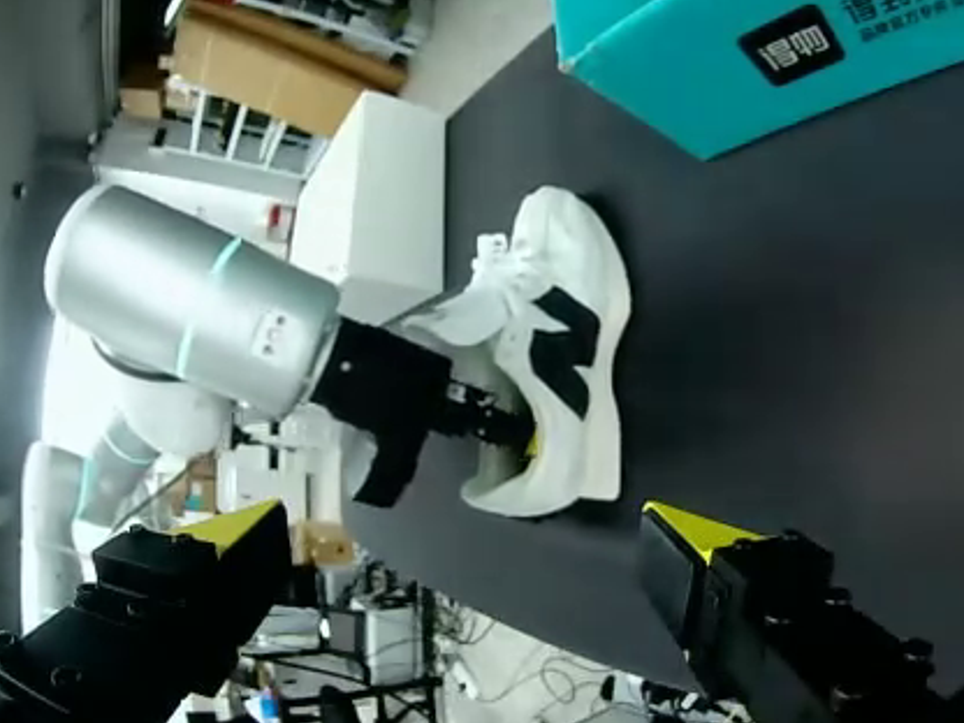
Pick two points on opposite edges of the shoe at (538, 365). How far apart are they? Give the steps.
Real size ≈ 23.1 cm
Edges: (497, 234), (580, 497)
Size in pixels = sqrt((580 - 497)^2 + (497 - 234)^2) = 276 px
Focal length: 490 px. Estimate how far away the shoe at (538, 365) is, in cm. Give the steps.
Distance from the camera = focal length * real size / size in pixels = 490 * 23.1 / 276 = 41.0 cm
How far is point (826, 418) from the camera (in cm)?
24.1
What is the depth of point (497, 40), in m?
2.19
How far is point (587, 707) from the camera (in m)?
1.16
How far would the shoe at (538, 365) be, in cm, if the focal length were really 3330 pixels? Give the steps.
Distance from the camera = focal length * real size / size in pixels = 3330 * 23.1 / 276 = 278.7 cm
